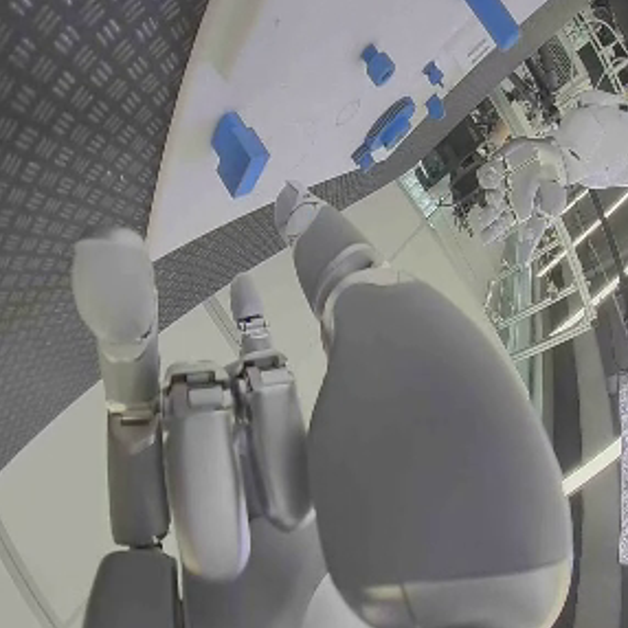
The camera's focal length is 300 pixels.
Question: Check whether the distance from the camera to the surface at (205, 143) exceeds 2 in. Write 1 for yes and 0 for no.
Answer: 1

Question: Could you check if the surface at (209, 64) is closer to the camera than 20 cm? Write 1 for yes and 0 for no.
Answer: 1

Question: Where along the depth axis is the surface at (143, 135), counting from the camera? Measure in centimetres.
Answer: ~9.7 cm.

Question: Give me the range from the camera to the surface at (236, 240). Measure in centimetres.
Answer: ~27.4 cm.

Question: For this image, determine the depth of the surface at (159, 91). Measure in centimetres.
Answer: ~8.6 cm.

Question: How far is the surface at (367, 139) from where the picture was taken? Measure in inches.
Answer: ~11.1 in.

